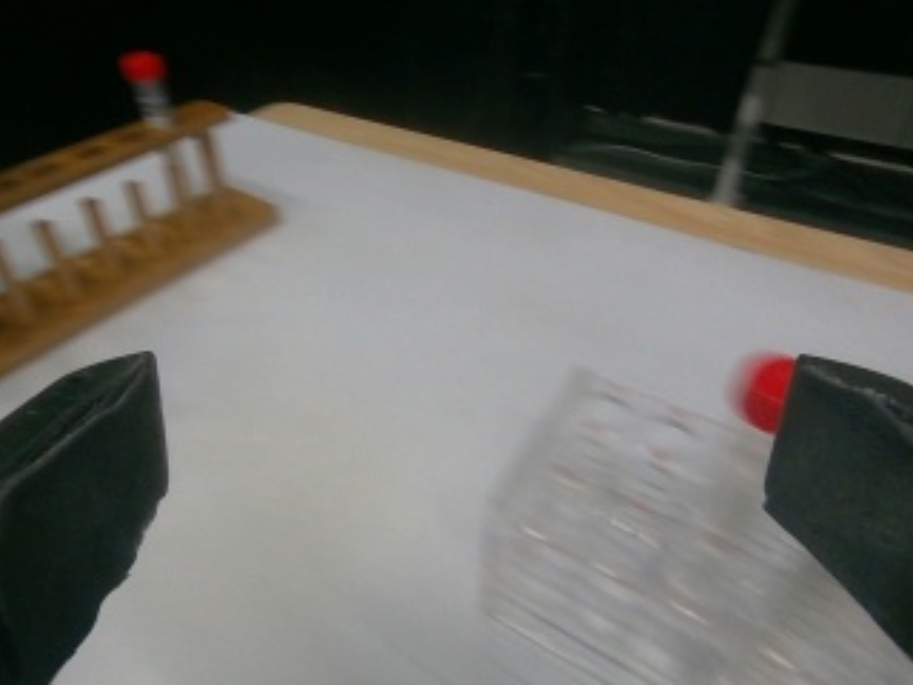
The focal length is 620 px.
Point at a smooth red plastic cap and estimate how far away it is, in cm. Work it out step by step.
Location: (768, 372)
Edges: (754, 425), (771, 359)
Apparent size = sqrt((771 - 754)^2 + (425 - 359)^2) = 68 px
Actual size ≈ 1.8 cm
Depth = focal length * actual size / apparent size = 620 * 1.8 / 68 = 16.4 cm
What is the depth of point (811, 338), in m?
0.362
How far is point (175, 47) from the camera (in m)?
1.162
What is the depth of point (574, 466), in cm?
21.4
